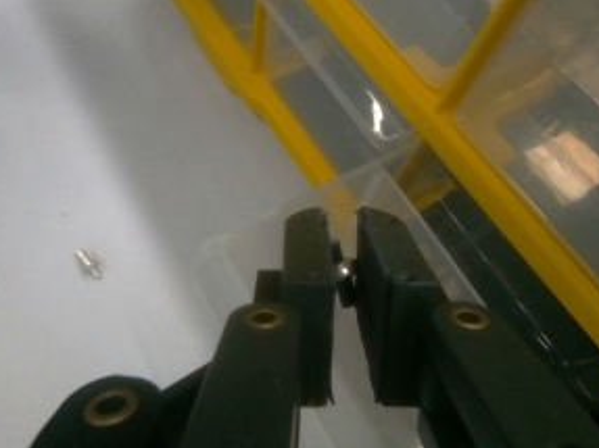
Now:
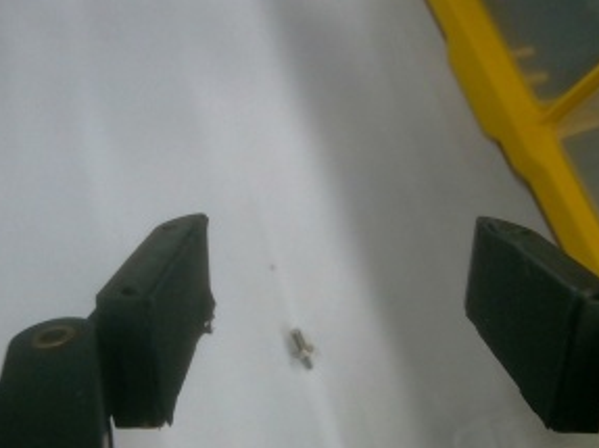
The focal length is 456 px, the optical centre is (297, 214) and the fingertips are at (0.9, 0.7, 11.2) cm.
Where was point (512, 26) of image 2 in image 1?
[228, 9]
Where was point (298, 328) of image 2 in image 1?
[81, 247]
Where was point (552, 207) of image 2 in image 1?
[276, 130]
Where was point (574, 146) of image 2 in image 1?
[280, 84]
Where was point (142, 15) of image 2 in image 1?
out of view
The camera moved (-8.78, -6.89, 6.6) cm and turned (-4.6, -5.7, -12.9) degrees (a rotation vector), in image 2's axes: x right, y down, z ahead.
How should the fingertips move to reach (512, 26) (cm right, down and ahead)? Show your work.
Match in image 1: (228, 9)
Lens distortion: small
With the camera's turn undone = (228, 9) rotated by (4.6, 5.7, 12.9) degrees = (325, -41)
Disparity in x = 325 − 512 = -187 px
Pixels from centre = 325 − 297 = 28 px
Depth = (focal length × move right − pixels from centre × move ahead) / disparity = (456 × (-8.78) − 28 × 6.6) / (-187) = (-4003.68 − 184.8) / (-187) = -4188.48 / (-187) = 22.4 cm
Right of the camera ≈ 10.7 cm
Down from the camera ≈ -9.4 cm
From the fingertips = (right, down, depth) − fingertips = (10.7, -9.4, 22.4) − (0.9, 0.7, 11.2) = (9.8, -10.1, 11.2) cm
Between the fingers? no
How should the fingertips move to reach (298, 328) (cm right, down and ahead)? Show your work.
Match in image 1: (81, 247)
Lens distortion: small
With the camera's turn undone = (81, 247) rotated by (4.6, 5.7, 12.9) degrees = (136, 168)
Disparity in x = 136 − 298 = -162 px
Pixels from centre = 136 − 297 = -161 px
Depth = (focal length × move right − pixels from centre × move ahead) / disparity = (456 × (-8.78) − (-161) × 6.6) / (-162) = (-4003.68 − (-1062.6)) / (-162) = -2941.08 / (-162) = 18.2 cm
Right of the camera = (x − centre x) × depth / focal length = (298 − 297) × 18.2 / 456 = 0.0 cm
Down from the camera = (y − centre y) × depth / focal length = (328 − 214) × 18.2 / 456 = 4.5 cm
From the fingertips = (right, down, depth) − fingertips = (0.0, 4.5, 18.2) − (0.9, 0.7, 11.2) = (-0.9, 3.8, 7.0) cm
Between the fingers? no
